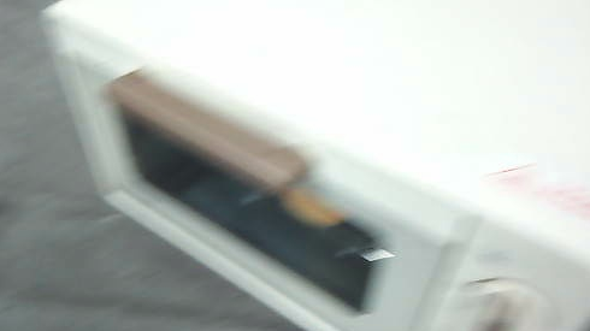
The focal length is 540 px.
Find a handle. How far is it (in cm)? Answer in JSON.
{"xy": [267, 164], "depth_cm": 27.3}
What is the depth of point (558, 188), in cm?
23.1
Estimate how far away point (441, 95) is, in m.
0.274
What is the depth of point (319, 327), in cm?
40.4
